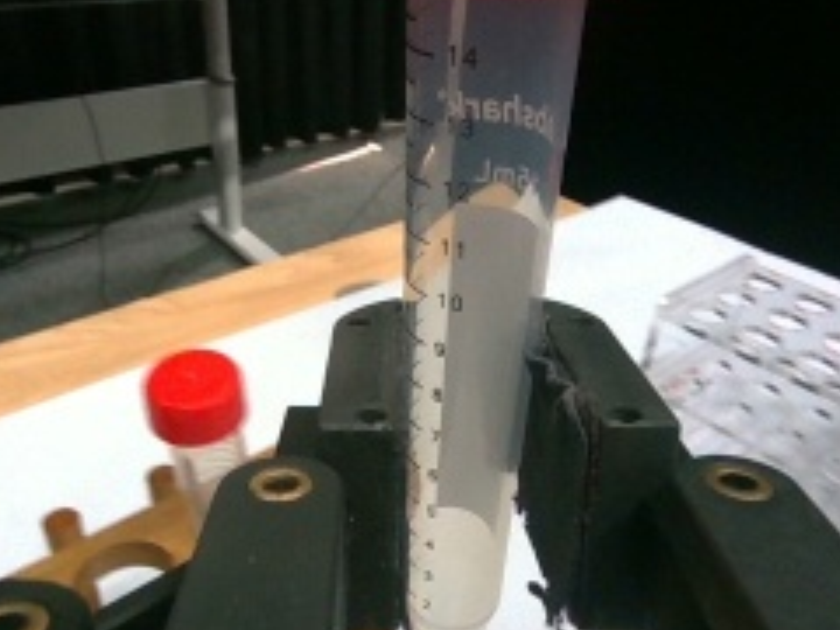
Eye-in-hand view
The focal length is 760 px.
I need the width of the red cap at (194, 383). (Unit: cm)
1.8 cm
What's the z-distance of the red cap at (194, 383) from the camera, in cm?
16.0 cm
